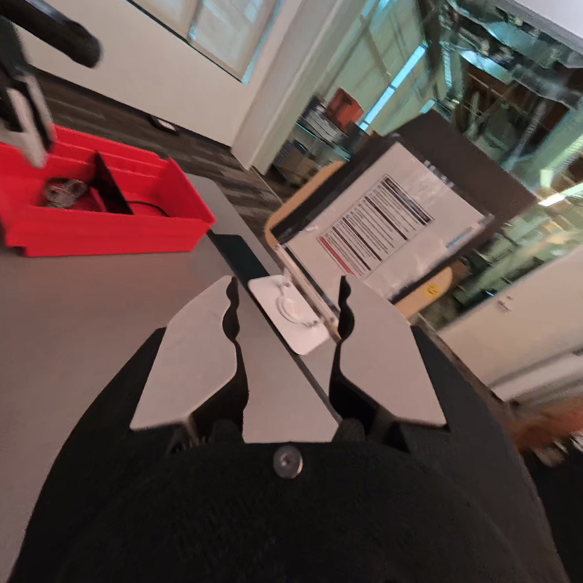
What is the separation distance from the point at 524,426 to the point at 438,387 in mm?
3170

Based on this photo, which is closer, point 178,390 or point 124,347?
point 178,390

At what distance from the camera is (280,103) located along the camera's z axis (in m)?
2.897

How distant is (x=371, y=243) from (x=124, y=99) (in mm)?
3032

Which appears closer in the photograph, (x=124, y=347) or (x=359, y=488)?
(x=359, y=488)

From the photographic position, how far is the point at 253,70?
9.178 feet

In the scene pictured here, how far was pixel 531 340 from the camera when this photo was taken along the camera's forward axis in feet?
10.276

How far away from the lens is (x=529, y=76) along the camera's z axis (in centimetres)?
294.2

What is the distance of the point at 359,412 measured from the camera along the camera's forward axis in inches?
2.70

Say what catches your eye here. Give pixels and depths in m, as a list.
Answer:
- round button (292, 310): 0.633 m
- printed sheet (376, 226): 0.469 m
- bin (109, 233): 0.388 m

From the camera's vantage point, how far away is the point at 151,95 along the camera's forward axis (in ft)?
7.861

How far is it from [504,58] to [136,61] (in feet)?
13.494

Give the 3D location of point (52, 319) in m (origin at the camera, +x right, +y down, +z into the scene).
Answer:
(-0.315, 0.036, 0.325)

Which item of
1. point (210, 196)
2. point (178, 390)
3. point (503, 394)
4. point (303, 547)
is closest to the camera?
point (303, 547)

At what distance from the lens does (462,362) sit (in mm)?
3561

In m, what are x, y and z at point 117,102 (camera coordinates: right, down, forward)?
(-1.651, -1.796, 2.338)

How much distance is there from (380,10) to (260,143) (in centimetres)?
240.8

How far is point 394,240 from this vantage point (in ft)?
1.496
